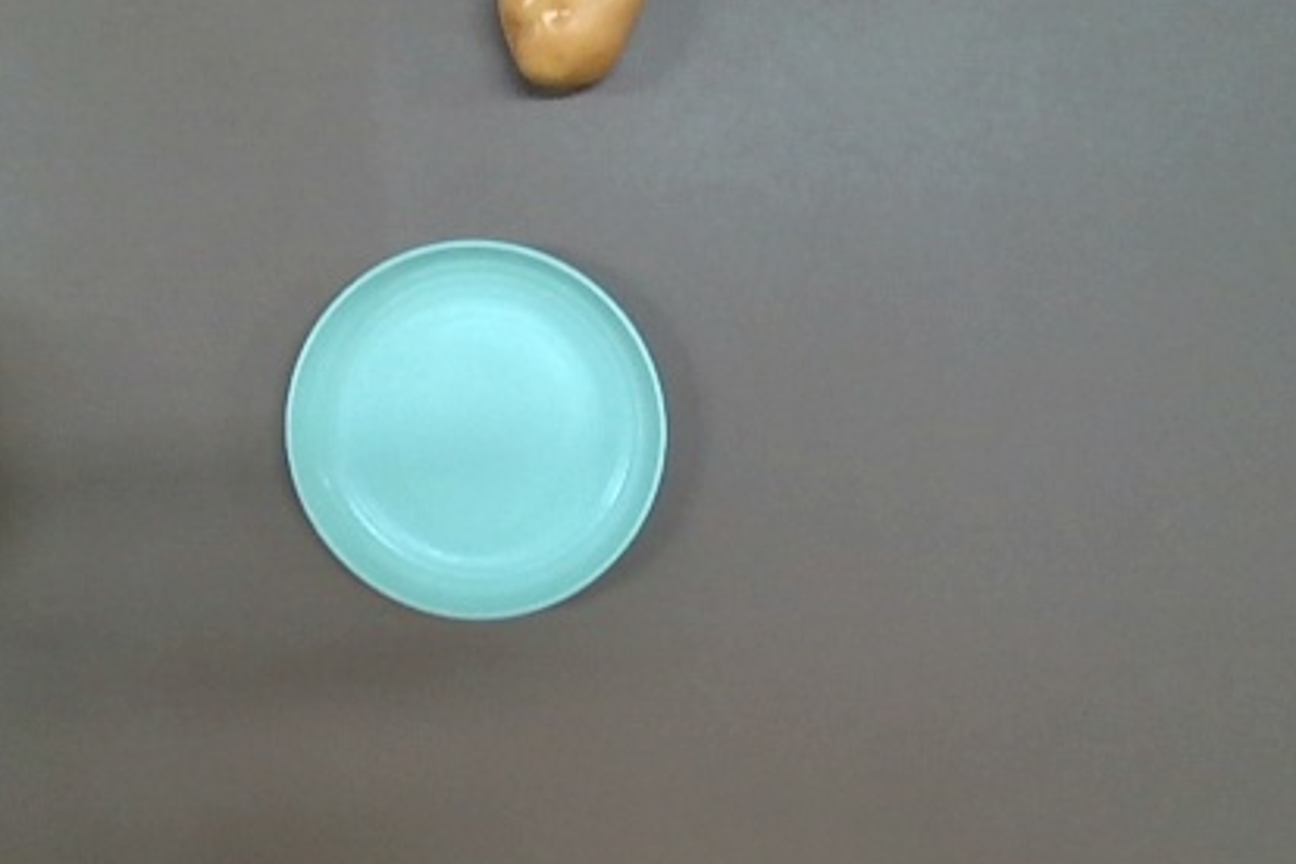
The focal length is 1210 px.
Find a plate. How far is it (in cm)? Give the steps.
Position in the image: (474, 421)
Opposite edges: (286, 430), (665, 430)
Apparent span = 665 − 286 = 379 px
Real span ≈ 19.7 cm
Depth = focal length × real span / apparent span = 1210 × 19.7 / 379 = 62.9 cm
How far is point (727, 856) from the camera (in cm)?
70.9
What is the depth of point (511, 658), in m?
0.682
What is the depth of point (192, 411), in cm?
65.1
